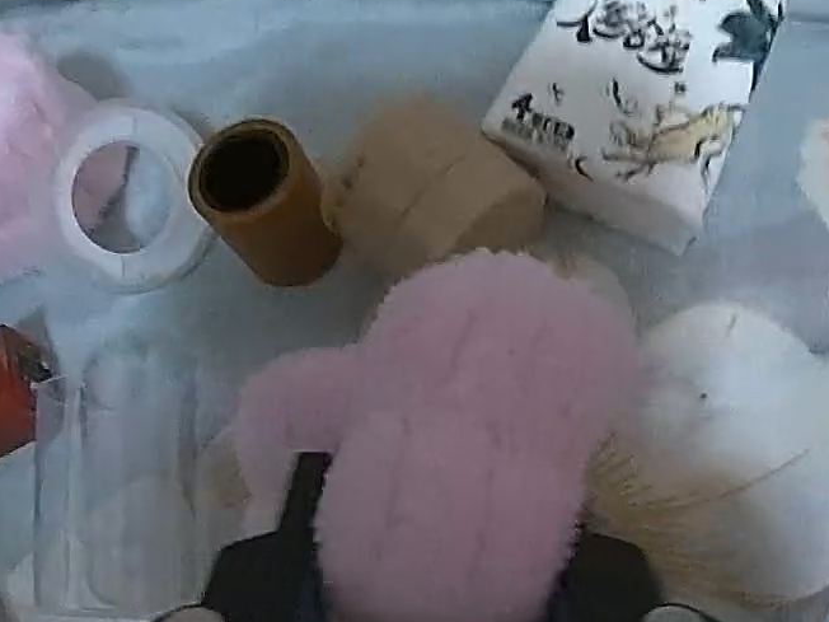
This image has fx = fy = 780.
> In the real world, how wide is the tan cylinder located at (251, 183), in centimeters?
2.1 centimeters
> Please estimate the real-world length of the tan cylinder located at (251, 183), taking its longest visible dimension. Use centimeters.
3.6 centimeters, roughly.
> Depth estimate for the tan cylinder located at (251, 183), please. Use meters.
About 0.150 meters.
